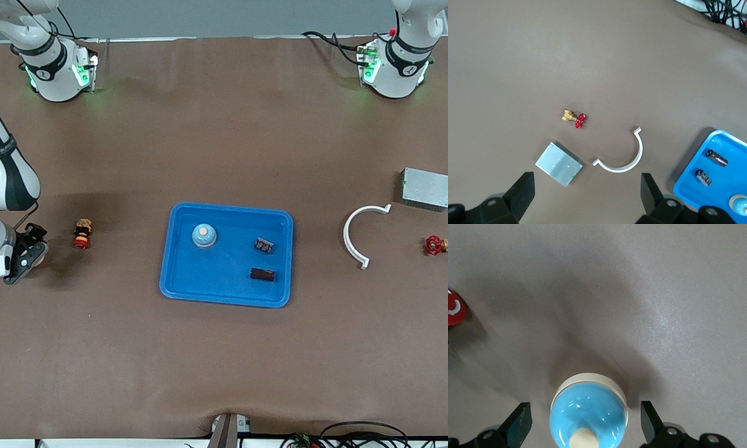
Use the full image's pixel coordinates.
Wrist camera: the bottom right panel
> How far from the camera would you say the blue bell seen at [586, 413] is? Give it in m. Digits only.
0.121
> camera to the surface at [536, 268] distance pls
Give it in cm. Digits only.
13.5
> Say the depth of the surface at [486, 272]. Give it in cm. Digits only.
13.8
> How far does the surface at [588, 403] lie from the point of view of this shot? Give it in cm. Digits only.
12.3
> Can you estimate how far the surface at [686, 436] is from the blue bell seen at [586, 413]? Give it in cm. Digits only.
6.0
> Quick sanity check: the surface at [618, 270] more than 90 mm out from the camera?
yes
